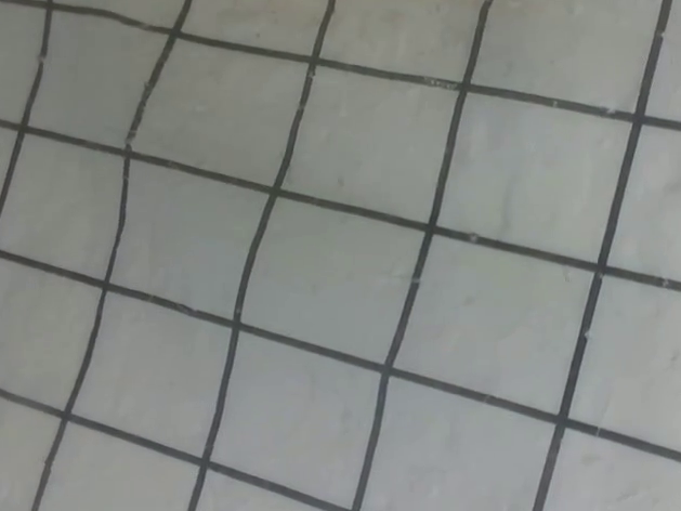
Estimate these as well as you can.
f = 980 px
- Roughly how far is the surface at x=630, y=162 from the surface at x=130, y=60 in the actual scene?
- approx. 6.3 in
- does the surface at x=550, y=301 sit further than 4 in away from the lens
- yes
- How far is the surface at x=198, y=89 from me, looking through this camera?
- approx. 11.9 in
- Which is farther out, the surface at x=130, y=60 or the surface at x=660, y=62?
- the surface at x=130, y=60
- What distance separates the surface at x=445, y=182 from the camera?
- approx. 10.4 in
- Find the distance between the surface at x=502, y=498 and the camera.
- approx. 9.6 in
